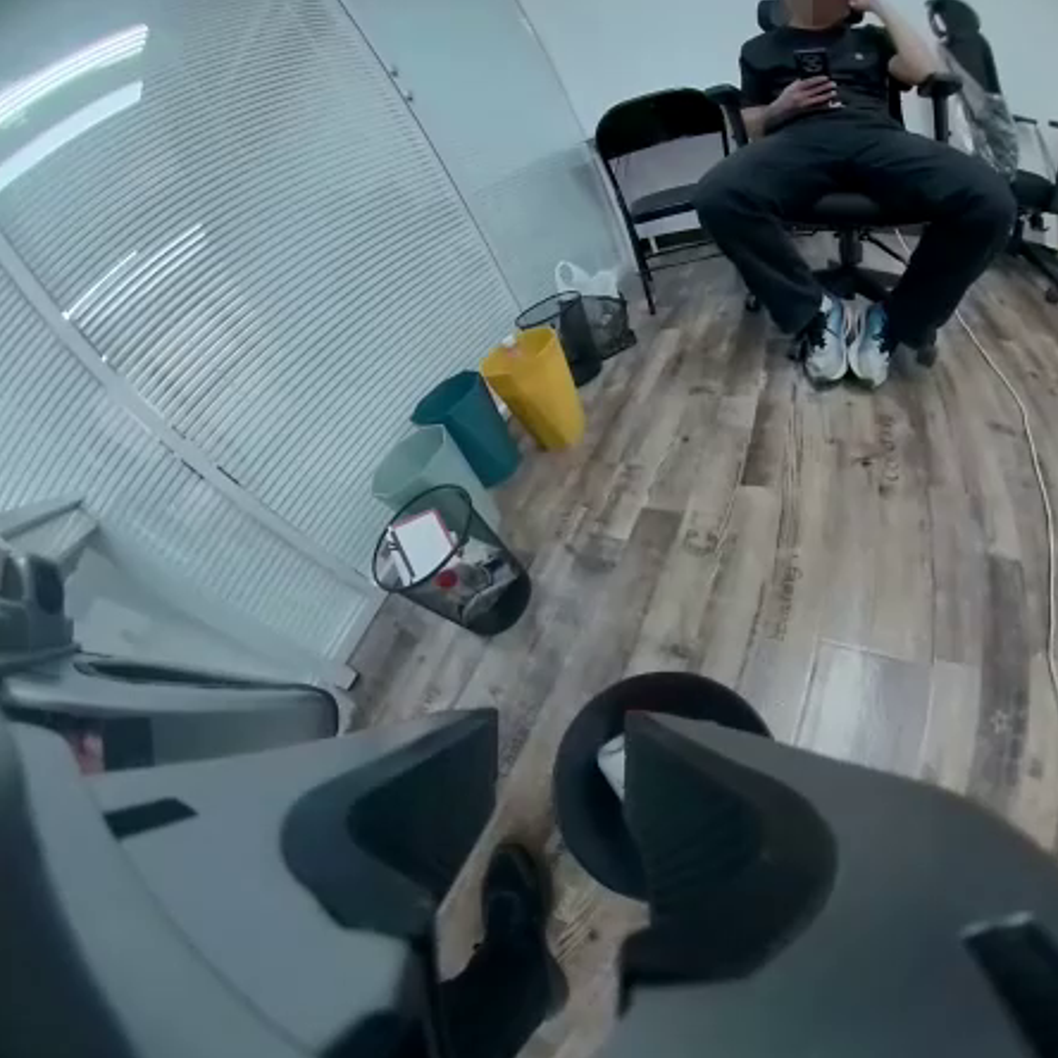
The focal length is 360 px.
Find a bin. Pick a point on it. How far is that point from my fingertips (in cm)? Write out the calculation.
Where the fingertips would meet: at (546, 710), depth: about 10.7 cm
Bin: at (530, 377), depth: about 80.0 cm
Forward = object depth - fingertip depth = 80.0 - 10.7 = 69.3 cm
Right of the fingertips: about -8.3 cm
Down from the fingertips: about -44.3 cm
Straight-line distance = sqrt(forward^2 + right^2 + down^2) = sqrt(69.3^2 + (-8.3)^2 + (-44.3)^2) = 82.7 cm
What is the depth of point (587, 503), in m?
0.834
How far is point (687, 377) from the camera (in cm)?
95.5
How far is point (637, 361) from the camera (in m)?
1.099
